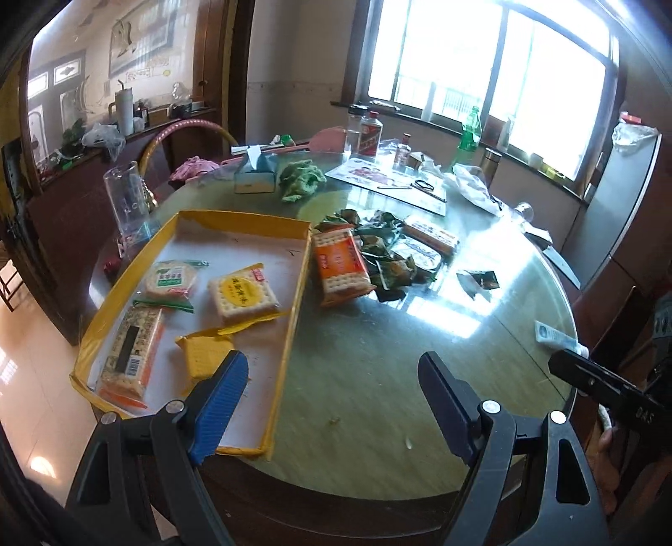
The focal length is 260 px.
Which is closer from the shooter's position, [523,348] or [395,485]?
[395,485]

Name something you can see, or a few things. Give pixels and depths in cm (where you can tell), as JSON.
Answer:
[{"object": "orange cracker pack", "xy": [342, 267], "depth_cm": 33.2}, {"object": "white tube", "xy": [555, 338]}, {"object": "clear jug", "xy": [126, 202]}, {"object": "yellow cracker pack", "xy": [242, 294], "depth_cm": 27.9}, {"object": "round glass table", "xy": [378, 378]}, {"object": "plastic bag", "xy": [473, 185]}]

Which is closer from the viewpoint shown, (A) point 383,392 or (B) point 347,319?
(A) point 383,392

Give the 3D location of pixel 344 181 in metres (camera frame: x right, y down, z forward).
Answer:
(0.030, -0.257, 0.613)

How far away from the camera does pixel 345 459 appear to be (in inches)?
8.63

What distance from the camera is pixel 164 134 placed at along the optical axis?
97.9 cm

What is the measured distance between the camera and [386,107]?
53.66 inches

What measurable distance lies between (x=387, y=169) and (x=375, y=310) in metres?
0.551

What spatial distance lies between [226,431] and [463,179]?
830mm

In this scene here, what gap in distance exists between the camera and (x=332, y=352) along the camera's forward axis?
31.1cm

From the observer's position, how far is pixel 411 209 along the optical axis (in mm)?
561

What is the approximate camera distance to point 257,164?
1.628 feet

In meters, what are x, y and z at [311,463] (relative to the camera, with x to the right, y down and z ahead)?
(-0.021, 0.179, 0.213)

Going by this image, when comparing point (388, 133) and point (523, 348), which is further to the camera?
point (388, 133)

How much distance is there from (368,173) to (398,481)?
70.5 cm

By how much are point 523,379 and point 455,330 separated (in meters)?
0.143

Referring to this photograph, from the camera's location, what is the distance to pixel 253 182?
490 mm

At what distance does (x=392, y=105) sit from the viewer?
1435 mm
